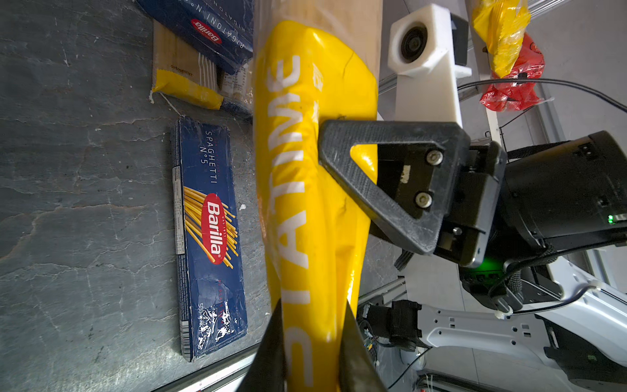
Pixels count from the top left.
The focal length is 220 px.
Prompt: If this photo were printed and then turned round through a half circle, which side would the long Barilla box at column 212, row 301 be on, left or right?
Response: right

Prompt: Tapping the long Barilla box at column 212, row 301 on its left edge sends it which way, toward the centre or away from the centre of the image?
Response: toward the centre

